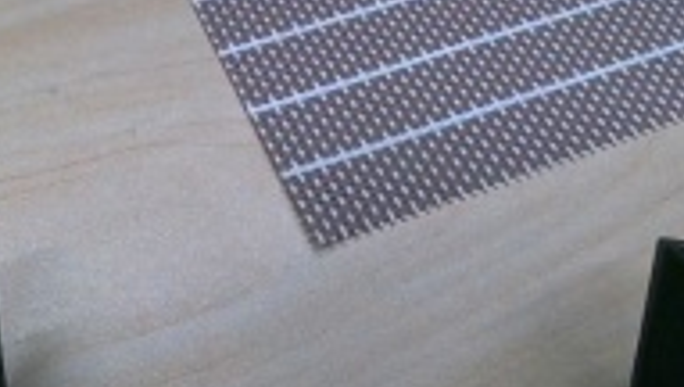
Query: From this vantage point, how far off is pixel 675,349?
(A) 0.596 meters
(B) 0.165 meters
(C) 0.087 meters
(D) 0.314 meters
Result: C
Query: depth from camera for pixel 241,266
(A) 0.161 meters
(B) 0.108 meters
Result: B
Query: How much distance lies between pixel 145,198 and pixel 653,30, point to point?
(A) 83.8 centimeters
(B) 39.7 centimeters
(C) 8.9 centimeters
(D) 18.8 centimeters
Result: C
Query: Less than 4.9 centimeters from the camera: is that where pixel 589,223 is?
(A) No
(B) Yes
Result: A
